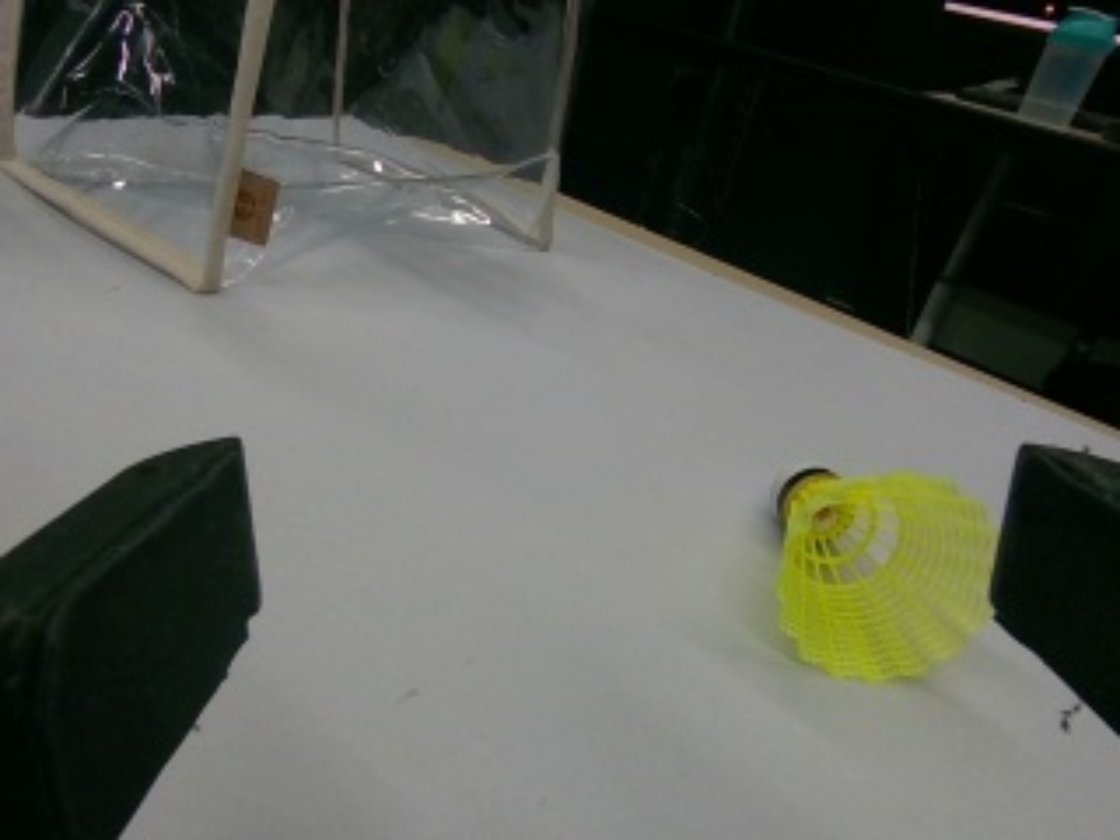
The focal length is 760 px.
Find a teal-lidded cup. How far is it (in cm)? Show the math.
Location: (1072, 64)
Edge pixels: (1043, 52), (1094, 82)
Size in the image = √((1094 − 1043)² + (82 − 52)²) = 59 px
Physical size ≈ 8.5 cm
Depth = focal length × physical size ÷ size in the image = 760 × 8.5 ÷ 59 = 109.5 cm
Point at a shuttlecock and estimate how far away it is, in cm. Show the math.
Location: (876, 572)
Edge pixels: (885, 474), (885, 680)
Size in the image = 680 − 474 = 206 px
Physical size ≈ 6.2 cm
Depth = focal length × physical size ÷ size in the image = 760 × 6.2 ÷ 206 = 22.9 cm
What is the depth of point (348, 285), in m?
0.39
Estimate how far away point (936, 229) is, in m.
1.69
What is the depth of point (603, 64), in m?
1.69
